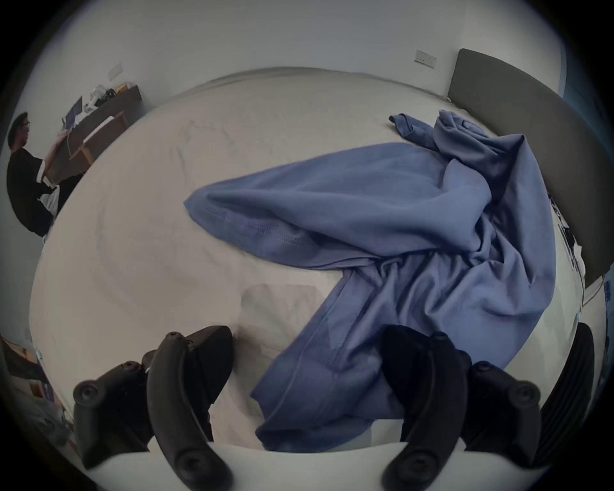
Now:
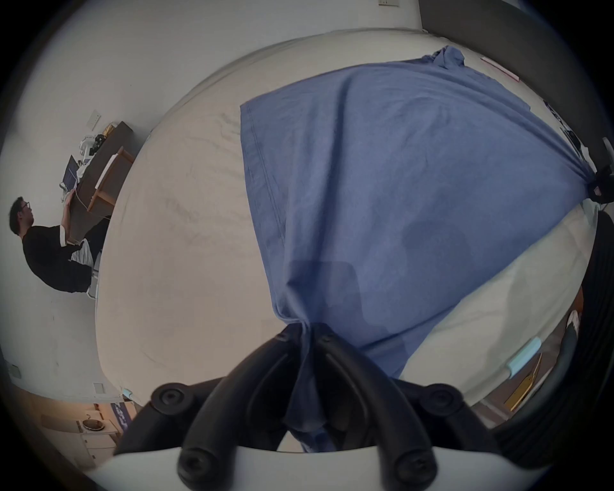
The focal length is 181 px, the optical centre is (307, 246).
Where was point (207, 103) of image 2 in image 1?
[197, 103]
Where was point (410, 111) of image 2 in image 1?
[365, 174]
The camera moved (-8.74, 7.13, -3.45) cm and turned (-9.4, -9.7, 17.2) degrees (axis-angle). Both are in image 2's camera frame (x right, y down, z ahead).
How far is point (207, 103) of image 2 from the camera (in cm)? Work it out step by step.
In image 1: (197, 103)
Lens distortion: too large to triangulate
Depth by eye ≈ 42.6 cm
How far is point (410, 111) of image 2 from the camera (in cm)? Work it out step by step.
In image 1: (365, 174)
Lens distortion: too large to triangulate
Depth by eye ≈ 18.2 cm
